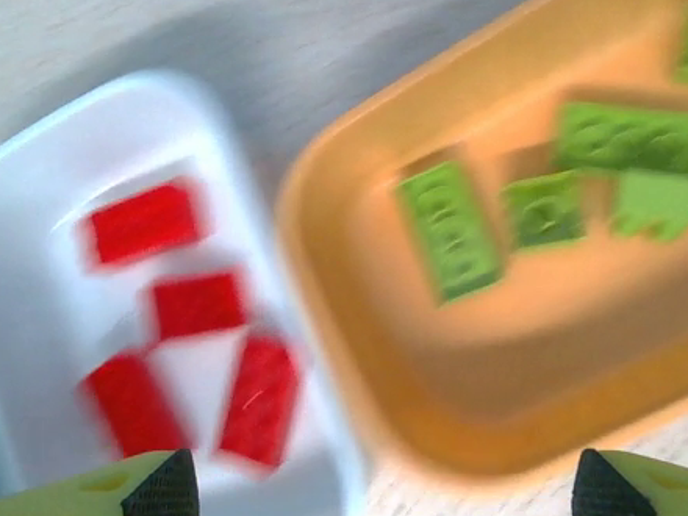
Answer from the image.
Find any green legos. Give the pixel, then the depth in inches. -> (546, 208), 10.6 inches
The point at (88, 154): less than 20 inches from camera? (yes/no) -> Yes.
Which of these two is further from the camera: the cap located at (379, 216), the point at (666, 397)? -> I don't see the cap anywhere in the frame.
